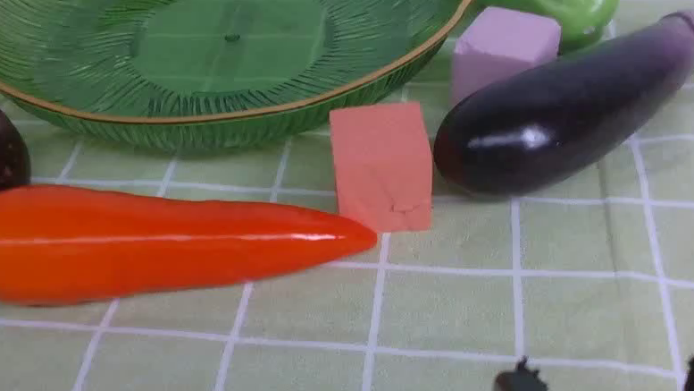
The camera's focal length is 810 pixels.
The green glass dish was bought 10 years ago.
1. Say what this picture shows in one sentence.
A green glass dish, an eggplant, a long orange-red vegetable and two colored blocks sit on a pale green tablecloth with a white grid pattern.
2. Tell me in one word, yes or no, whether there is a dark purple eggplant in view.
Yes
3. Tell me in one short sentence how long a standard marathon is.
A standard marathon is about 42.2 kilometers long.
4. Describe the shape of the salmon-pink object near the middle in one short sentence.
It is shaped like a cube.
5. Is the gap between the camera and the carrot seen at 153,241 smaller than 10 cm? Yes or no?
No
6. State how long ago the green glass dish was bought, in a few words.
10 years ago
